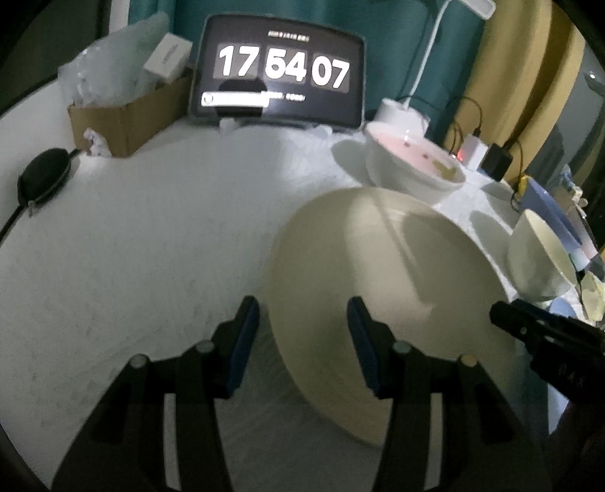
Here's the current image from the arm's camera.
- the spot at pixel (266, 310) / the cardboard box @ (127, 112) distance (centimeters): 23
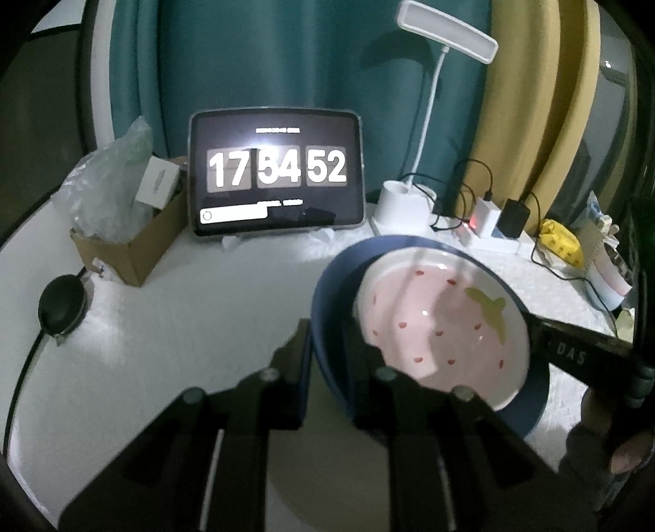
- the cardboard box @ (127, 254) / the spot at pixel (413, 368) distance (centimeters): 28
